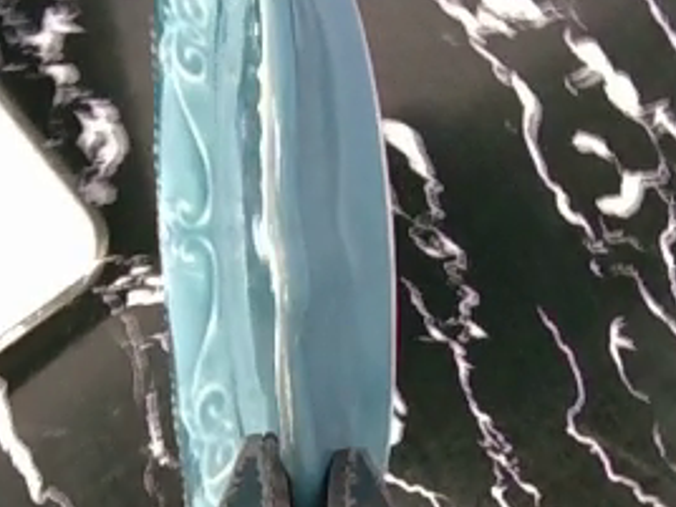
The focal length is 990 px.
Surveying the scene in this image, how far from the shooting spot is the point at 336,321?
14.5cm

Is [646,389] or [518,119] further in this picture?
[518,119]

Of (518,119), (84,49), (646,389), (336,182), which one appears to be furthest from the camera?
(84,49)

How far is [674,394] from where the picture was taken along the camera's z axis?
31.9 cm

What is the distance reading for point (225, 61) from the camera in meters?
0.16

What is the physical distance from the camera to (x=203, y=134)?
0.17 m

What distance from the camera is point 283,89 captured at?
14.2 cm

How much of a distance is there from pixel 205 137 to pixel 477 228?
0.631ft

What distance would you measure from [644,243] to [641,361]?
0.128 feet

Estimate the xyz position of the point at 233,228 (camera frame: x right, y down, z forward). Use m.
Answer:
(-0.017, -0.004, 0.164)

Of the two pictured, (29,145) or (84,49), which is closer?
(29,145)

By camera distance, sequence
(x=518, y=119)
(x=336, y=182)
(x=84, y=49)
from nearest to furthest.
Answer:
(x=336, y=182), (x=518, y=119), (x=84, y=49)

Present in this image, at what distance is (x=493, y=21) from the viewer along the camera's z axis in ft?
1.15

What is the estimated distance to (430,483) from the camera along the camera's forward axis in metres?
0.34

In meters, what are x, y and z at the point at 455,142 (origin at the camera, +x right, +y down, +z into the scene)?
(0.041, -0.038, 0.351)

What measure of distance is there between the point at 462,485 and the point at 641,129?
13.4 centimetres

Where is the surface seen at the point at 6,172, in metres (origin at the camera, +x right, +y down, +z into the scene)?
(-0.120, -0.029, 0.358)

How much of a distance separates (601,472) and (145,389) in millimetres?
173

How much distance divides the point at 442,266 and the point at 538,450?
0.234 feet

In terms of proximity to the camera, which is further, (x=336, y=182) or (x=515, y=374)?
(x=515, y=374)

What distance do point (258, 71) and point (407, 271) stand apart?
21.0 cm

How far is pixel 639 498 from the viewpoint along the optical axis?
1.046ft

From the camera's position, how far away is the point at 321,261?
14.4 cm
